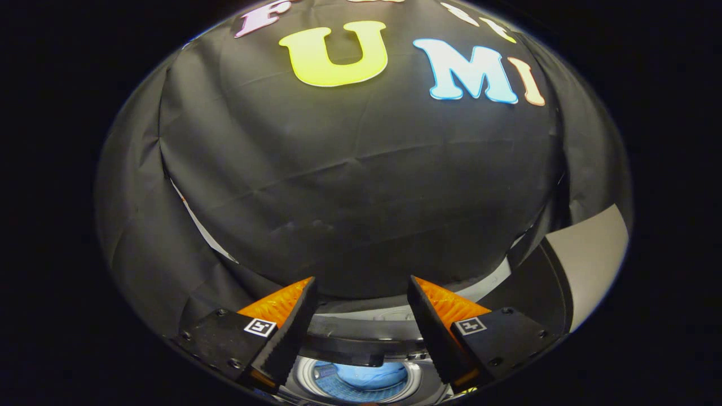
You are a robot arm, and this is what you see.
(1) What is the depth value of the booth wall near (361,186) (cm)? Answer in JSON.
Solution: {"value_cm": 62.2}
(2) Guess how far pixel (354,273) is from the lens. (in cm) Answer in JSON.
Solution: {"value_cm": 82.0}
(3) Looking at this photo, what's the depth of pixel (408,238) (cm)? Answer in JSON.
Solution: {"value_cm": 76.4}
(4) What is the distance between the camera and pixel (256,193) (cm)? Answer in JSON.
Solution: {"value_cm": 52.9}
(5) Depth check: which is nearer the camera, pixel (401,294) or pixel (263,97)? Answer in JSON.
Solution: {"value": "pixel (263,97)"}
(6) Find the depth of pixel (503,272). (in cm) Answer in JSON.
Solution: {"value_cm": 100.6}
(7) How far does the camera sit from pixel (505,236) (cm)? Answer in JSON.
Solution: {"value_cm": 80.2}
